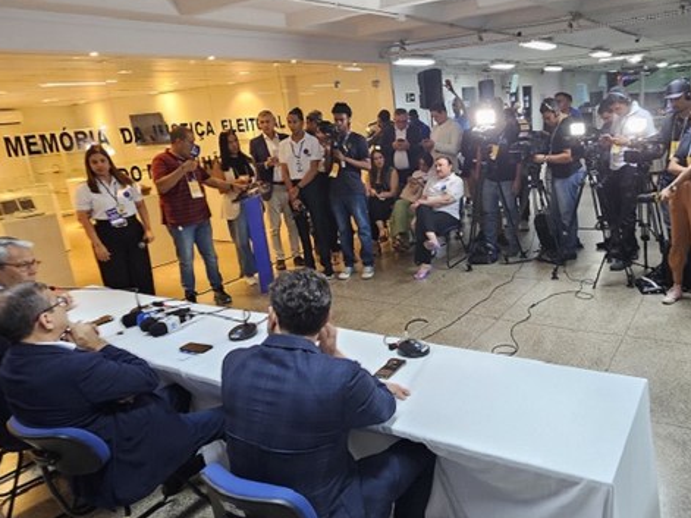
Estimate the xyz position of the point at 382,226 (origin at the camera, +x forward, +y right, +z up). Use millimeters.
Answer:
(6627, 493, 421)

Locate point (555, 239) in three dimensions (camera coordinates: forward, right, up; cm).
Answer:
(488, 207, 19)

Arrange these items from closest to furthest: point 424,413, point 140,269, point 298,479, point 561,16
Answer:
point 298,479
point 424,413
point 140,269
point 561,16

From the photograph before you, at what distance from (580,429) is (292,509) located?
844 millimetres

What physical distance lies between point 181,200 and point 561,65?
1595 cm

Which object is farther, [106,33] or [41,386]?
[106,33]

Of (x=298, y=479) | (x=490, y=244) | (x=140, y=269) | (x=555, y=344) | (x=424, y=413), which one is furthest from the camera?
(x=490, y=244)

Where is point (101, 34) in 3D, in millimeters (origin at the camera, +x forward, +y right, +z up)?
(4612, -2108, 1959)

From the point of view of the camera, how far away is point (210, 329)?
261 centimetres

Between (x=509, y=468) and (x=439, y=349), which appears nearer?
(x=509, y=468)

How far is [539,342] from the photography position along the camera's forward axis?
339 cm

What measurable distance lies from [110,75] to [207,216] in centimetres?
186

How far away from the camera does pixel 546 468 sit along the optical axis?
1.32m

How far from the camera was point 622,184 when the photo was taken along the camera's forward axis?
14.2 ft

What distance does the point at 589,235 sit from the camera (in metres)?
5.80

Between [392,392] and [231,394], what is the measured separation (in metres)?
0.56

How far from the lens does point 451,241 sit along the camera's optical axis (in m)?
6.34

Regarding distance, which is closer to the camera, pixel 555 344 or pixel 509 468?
pixel 509 468

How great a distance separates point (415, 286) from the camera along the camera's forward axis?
16.0ft

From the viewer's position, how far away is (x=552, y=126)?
16.7 ft

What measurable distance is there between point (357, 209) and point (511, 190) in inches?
63.4

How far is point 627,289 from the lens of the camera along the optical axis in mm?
4087

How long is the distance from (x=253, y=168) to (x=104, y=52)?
5.42ft
